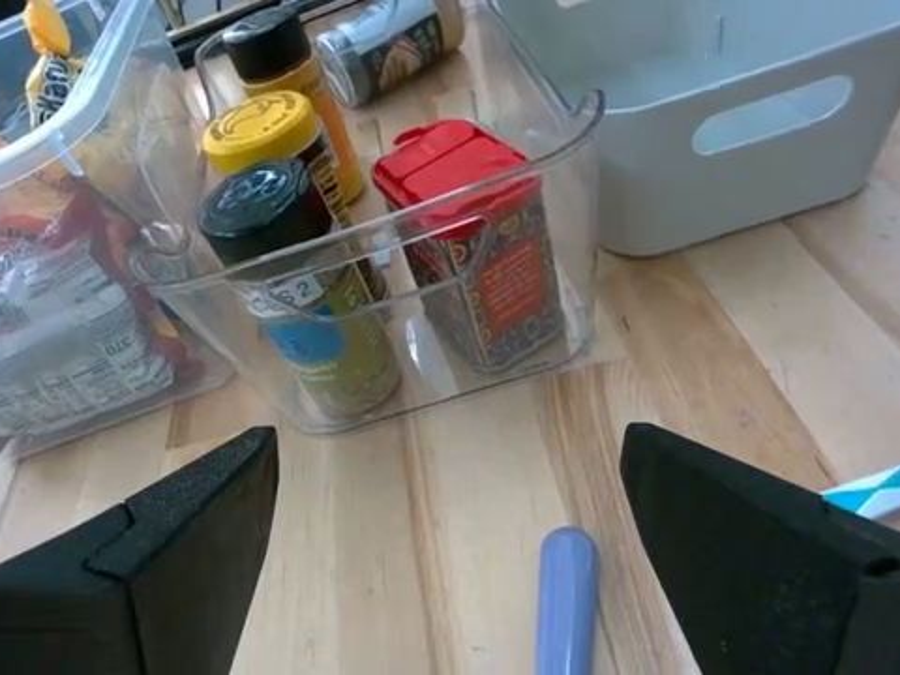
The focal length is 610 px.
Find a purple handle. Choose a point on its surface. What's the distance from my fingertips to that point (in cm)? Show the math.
Where the fingertips would meet: pixel (451, 451), depth ≈ 11.0 cm
Purple handle: pixel (569, 591), depth ≈ 18.7 cm
Ahead = object depth − fingertip depth = 18.7 − 11.0 = 7.7 cm
Right of the fingertips ≈ 4.4 cm
Down from the fingertips ≈ 5.7 cm
Total distance = √(ahead² + right² + down²) = √(7.7² + 4.4² + 5.7²) = 10.5 cm
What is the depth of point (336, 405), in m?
0.252
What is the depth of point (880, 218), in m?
0.250
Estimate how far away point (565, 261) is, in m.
0.218
